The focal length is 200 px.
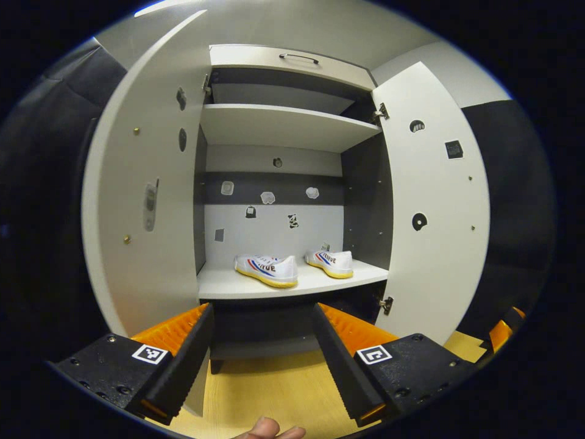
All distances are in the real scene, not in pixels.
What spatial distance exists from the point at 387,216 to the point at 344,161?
0.308 m

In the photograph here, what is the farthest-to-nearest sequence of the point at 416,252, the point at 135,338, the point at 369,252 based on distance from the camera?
the point at 369,252 > the point at 416,252 > the point at 135,338

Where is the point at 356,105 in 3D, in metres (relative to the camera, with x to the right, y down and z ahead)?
(0.237, -0.439, 0.540)

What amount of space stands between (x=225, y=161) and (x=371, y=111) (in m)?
0.501

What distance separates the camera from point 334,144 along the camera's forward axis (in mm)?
606

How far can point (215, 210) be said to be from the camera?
574 mm

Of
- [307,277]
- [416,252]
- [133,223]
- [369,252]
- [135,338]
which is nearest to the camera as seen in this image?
[135,338]

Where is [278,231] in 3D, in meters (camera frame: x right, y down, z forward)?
(-0.044, 0.044, 0.628)

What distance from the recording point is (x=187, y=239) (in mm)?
277

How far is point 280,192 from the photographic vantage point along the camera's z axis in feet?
2.048

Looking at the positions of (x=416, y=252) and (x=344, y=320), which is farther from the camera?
(x=416, y=252)

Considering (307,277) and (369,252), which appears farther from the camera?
(369,252)

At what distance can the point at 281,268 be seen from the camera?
0.369 m

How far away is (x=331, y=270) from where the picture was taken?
0.452 meters

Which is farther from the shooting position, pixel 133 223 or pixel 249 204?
pixel 249 204

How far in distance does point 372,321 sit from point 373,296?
0.294ft

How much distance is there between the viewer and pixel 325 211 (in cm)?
66.6

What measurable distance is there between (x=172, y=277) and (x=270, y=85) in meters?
0.595

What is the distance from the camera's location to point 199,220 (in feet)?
1.556

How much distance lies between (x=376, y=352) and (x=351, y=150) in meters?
0.677

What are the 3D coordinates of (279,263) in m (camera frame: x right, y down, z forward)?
(-0.025, 0.100, 0.378)

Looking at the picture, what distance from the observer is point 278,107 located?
388 millimetres

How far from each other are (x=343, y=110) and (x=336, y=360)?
30.53 inches
